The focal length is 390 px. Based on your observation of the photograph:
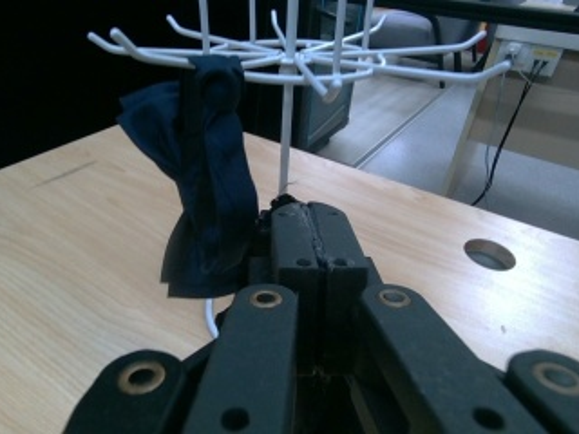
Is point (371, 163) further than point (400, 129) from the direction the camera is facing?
No

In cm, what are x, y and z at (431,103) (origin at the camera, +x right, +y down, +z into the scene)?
(95.1, -76.1, 267.4)

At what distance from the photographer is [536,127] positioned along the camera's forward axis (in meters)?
1.316

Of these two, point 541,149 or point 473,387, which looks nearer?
point 473,387

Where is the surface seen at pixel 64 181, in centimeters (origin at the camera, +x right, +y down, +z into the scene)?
(-27.3, -4.3, 46.5)

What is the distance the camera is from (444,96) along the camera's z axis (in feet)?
9.185

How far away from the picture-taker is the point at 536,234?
447 millimetres

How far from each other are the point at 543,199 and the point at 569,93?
67.7 cm

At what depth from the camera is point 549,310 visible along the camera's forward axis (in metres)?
0.354

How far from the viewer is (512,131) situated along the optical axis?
1.353 meters

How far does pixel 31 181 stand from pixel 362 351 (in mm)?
507

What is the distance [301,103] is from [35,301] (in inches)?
54.33

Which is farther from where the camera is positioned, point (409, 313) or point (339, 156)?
point (339, 156)

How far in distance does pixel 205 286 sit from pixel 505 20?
98.7 centimetres

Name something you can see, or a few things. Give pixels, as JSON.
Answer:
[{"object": "dark bow tie", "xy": [203, 181]}]

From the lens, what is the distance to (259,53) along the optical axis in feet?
0.689

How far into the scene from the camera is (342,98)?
1995 millimetres

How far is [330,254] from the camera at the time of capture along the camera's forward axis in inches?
3.37
